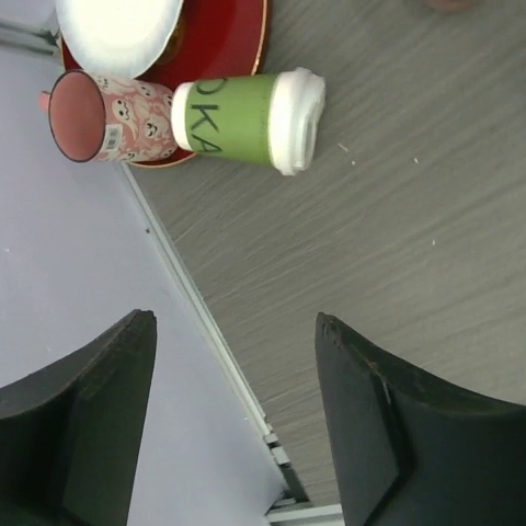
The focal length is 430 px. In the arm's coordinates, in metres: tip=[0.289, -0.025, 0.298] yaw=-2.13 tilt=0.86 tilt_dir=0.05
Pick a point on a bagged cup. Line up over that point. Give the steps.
Bagged cup: at (259, 119)
Where the gripper would land: (413, 232)
Offset right in the picture ≈ -0.106 m
Offset up in the picture ≈ 0.092 m
Picture right, in the arm's axes = (cos(yaw), sin(yaw)) = (cos(-2.13), sin(-2.13)) = (-0.531, -0.848)
Picture up, in the arm's axes = (-sin(yaw), cos(yaw)) = (0.848, -0.531)
Move = offset right · picture right + offset up · picture up = -0.106 · (-0.531, -0.848) + 0.092 · (0.848, -0.531) = (0.134, 0.041) m
New position = tip + move = (0.289, -0.025) + (0.134, 0.041) = (0.423, 0.016) m
Length of the move = √(0.134² + 0.041²) = 0.140 m
Already lined up (within 0.02 m)? 0.140 ≥ 0.02, so no
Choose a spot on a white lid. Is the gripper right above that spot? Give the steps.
White lid: at (298, 101)
Where the gripper would land: (413, 232)
Offset right in the picture ≈ -0.077 m
Offset up in the picture ≈ 0.106 m
Picture right, in the arm's axes = (cos(yaw), sin(yaw)) = (cos(-2.13), sin(-2.13)) = (-0.531, -0.848)
Picture up, in the arm's axes = (-sin(yaw), cos(yaw)) = (0.848, -0.531)
Move = offset right · picture right + offset up · picture up = -0.077 · (-0.531, -0.848) + 0.106 · (0.848, -0.531) = (0.131, 0.009) m
New position = tip + move = (0.289, -0.025) + (0.131, 0.009) = (0.420, -0.016) m
Length of the move = √(0.131² + 0.009²) = 0.131 m
Lined up (within 0.02 m)? 0.131 ≥ 0.02, so no
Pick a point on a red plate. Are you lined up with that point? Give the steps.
Red plate: at (225, 32)
Where the gripper would land: (413, 232)
Offset right in the picture ≈ -0.197 m
Offset up in the picture ≈ 0.193 m
Picture right, in the arm's axes = (cos(yaw), sin(yaw)) = (cos(-2.13), sin(-2.13)) = (-0.531, -0.848)
Picture up, in the arm's axes = (-sin(yaw), cos(yaw)) = (0.848, -0.531)
Move = offset right · picture right + offset up · picture up = -0.197 · (-0.531, -0.848) + 0.193 · (0.848, -0.531) = (0.268, 0.065) m
New position = tip + move = (0.289, -0.025) + (0.268, 0.065) = (0.557, 0.040) m
Length of the move = √(0.268² + 0.065²) = 0.276 m
Lined up (within 0.02 m)? 0.276 ≥ 0.02, so no
